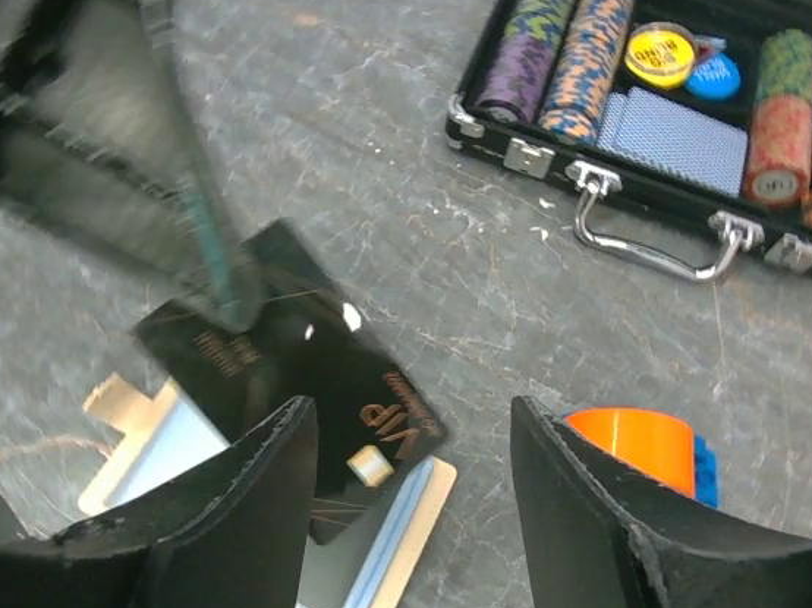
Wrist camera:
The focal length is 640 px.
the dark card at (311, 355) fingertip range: 2 inches.
